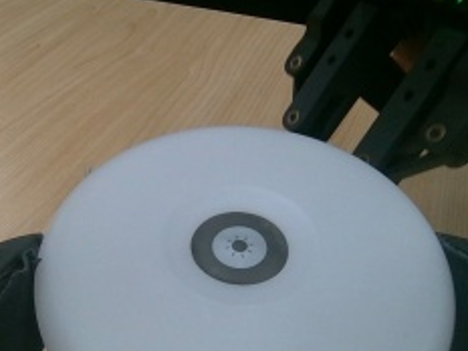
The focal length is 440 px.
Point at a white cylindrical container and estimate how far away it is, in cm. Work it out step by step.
Location: (245, 299)
Opposite edges: (37, 299), (452, 299)
Size in pixels = 452 - 37 = 415 px
True size ≈ 6.9 cm
Depth = focal length × true size / size in pixels = 440 × 6.9 / 415 = 7.3 cm
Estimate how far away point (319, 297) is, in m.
0.07
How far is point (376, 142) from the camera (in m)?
0.13
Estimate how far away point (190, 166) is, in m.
0.09
